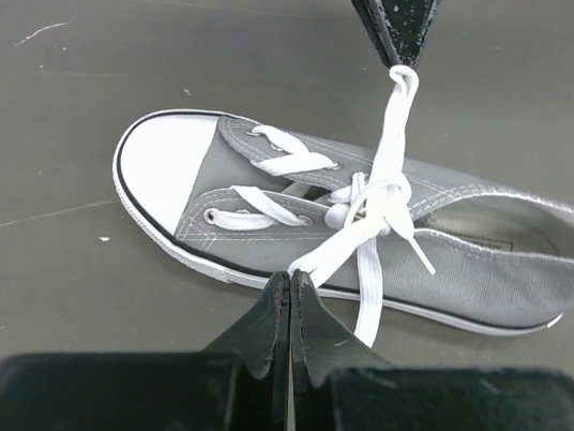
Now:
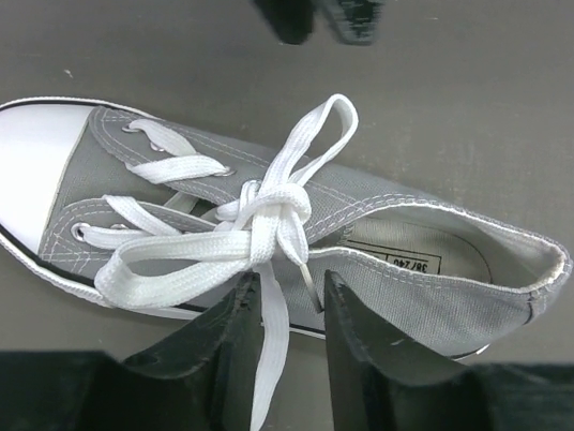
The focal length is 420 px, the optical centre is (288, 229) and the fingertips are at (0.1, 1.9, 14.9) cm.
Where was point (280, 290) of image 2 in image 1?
[379, 264]
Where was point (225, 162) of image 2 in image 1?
[333, 159]
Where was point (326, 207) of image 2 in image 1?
[421, 193]
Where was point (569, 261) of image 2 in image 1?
out of view
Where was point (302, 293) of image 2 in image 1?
[395, 268]
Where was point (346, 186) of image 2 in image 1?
[435, 178]
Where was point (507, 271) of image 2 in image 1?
out of view
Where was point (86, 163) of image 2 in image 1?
[217, 160]
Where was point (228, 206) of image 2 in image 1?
[341, 191]
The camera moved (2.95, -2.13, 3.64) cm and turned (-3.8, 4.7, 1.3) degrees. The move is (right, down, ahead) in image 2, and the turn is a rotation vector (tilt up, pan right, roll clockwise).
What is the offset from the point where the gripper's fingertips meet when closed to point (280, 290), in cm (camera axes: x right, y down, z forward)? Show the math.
Same point in image 1: (379, 264)
Lens distortion: small
Without the rotation = (379, 264) rotated by (3.8, -4.7, -1.3) degrees = (344, 234)
Shift in x = 344 - 280 = 64 px
Pixels from centre = 344 - 288 = 56 px
Depth = (focal length * move right - pixels from centre * move ahead) / shift = (420 * 2.95 - 56 * 3.64) / 64 = (1239 - 203.84) / 64 = 1035.16 / 64 = 16.2 cm
Right of the camera = (x - centre x) * depth / focal length = (280 - 288) * 16.2 / 420 = -0.3 cm
Down from the camera = (y - centre y) * depth / focal length = (290 - 229) * 16.2 / 420 = 2.4 cm
Offset = (right, down, depth) - fingertips = (-0.3, 2.4, 16.2) - (0.1, 1.9, 14.9) = (-0.4, 0.5, 1.3) cm
Is that point where the fingertips would close? maybe
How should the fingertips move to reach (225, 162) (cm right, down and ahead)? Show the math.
Same point in image 1: (333, 159)
Lens distortion: small
Without the rotation = (333, 159) rotated by (3.8, -4.7, -1.3) degrees = (297, 130)
Shift in x = 297 - 225 = 72 px
Pixels from centre = 297 - 288 = 9 px
Depth = (focal length * move right - pixels from centre * move ahead) / shift = (420 * 2.95 - 9 * 3.64) / 72 = (1239 - 32.76) / 72 = 1206.24 / 72 = 16.8 cm
Right of the camera = (x - centre x) * depth / focal length = (225 - 288) * 16.8 / 420 = -2.5 cm
Down from the camera = (y - centre y) * depth / focal length = (162 - 229) * 16.8 / 420 = -2.7 cm
Offset = (right, down, depth) - fingertips = (-2.5, -2.7, 16.8) - (0.1, 1.9, 14.9) = (-2.6, -4.6, 1.9) cm
Is that point where the fingertips would close? no
